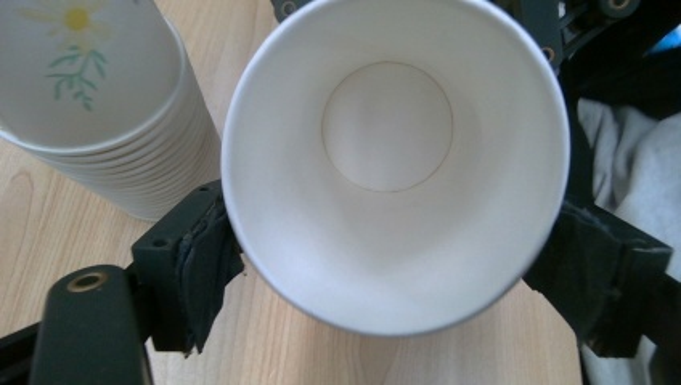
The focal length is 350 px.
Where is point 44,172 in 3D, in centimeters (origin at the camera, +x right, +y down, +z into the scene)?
(-17.8, -1.2, 20.8)

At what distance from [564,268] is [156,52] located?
0.137 m

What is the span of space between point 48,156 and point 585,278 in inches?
6.54

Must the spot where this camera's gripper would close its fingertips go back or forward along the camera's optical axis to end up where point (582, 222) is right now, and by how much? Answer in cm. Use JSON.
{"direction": "back", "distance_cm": 3.8}

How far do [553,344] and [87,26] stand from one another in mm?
270

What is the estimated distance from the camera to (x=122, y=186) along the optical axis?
0.502ft

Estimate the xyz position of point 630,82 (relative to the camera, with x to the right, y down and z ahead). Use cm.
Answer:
(25.8, -9.9, 30.8)

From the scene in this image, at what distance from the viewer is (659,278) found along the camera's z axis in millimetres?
64

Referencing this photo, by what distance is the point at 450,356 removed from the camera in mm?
203

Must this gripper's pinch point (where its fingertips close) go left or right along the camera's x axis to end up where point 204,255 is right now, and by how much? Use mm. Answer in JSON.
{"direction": "left", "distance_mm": 38}

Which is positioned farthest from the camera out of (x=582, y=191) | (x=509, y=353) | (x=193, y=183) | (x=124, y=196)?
(x=582, y=191)

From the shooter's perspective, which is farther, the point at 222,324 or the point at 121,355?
the point at 222,324

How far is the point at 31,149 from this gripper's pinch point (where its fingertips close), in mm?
120

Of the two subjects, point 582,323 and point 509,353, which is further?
point 509,353

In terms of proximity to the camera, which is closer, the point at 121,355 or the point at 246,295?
the point at 121,355

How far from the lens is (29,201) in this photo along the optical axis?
20.1cm

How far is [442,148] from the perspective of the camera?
107 mm

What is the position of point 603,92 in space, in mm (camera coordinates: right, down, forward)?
(247, -95, 326)

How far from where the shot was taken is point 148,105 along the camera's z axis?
0.123 meters

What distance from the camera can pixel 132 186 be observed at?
0.509 feet

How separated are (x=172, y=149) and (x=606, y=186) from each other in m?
0.303

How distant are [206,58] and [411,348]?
23.6cm

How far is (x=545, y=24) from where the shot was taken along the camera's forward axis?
9.1cm

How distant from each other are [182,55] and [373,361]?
18.1cm

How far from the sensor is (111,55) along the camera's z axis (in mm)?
102

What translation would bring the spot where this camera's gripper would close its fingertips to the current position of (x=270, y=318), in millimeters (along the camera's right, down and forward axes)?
(-49, 69, 86)

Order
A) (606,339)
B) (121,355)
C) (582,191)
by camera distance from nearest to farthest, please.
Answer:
1. (121,355)
2. (606,339)
3. (582,191)
